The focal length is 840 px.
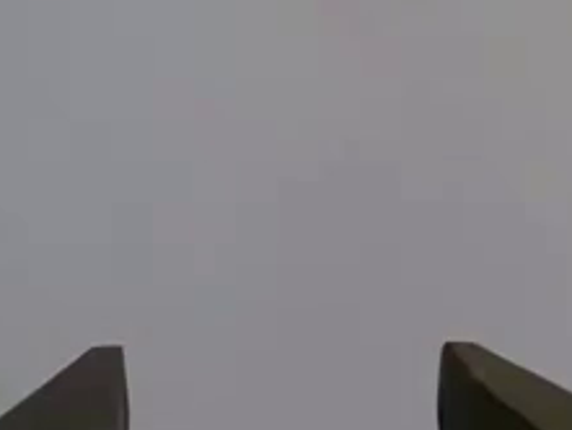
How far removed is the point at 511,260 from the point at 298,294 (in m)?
0.083

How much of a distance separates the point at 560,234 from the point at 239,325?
13.2cm

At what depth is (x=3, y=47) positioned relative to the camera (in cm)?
26.7

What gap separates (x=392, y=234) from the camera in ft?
0.937

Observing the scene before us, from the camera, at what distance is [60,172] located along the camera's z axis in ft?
0.824

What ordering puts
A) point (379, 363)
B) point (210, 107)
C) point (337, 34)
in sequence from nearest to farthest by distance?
point (379, 363)
point (210, 107)
point (337, 34)

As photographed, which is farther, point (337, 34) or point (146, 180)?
point (337, 34)

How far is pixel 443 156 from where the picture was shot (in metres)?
0.313

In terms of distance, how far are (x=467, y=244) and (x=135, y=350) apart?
0.125 m

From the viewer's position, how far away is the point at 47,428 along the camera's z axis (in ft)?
0.251

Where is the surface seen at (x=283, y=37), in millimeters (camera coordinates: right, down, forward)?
(-2, -65, 315)

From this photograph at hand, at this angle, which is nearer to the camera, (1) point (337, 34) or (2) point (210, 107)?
(2) point (210, 107)

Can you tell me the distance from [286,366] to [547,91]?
176 millimetres

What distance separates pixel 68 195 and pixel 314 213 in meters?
0.080

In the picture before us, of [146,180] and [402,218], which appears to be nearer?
[146,180]

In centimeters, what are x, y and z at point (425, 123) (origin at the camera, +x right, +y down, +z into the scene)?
(5.0, -3.3, 31.8)

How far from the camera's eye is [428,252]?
28.7cm

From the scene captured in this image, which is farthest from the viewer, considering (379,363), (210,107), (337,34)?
(337,34)

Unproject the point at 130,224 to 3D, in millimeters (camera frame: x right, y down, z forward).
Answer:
(-47, 3, 251)

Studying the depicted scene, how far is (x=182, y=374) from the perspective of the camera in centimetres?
23.3

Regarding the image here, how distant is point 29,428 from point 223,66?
23.2 centimetres

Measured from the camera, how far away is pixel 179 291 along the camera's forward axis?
0.246 m

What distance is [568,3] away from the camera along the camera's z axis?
0.389 m
